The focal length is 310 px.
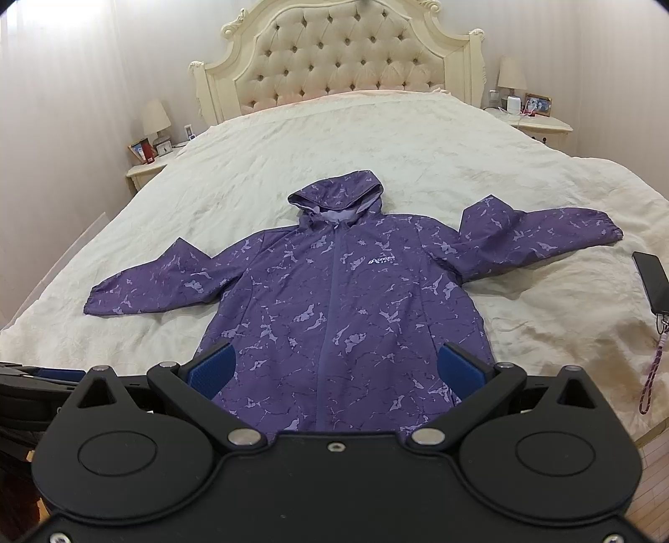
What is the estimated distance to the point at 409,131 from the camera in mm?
1118

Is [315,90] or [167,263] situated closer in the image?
[167,263]

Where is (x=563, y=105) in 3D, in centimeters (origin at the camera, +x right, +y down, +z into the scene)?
(157.3, -118.6, 147.8)

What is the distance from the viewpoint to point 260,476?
0.05 metres

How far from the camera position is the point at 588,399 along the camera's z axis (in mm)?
61

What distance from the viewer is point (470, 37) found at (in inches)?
52.17

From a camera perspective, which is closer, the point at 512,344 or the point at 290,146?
the point at 512,344

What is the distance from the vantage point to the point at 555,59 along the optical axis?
4.241 feet

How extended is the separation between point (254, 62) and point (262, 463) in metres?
1.99

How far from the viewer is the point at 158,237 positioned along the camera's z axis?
0.74m

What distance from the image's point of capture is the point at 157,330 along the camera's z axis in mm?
502

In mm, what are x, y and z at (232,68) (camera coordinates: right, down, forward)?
(-635, -1271, 1516)

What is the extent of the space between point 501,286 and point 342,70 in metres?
1.64

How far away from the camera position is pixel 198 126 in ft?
5.84

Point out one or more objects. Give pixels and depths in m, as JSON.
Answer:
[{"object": "small white logo", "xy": [381, 260], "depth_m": 0.568}]

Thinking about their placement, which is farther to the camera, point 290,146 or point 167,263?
point 290,146

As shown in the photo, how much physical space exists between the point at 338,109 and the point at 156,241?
45.16 inches

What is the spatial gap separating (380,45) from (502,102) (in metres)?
0.86
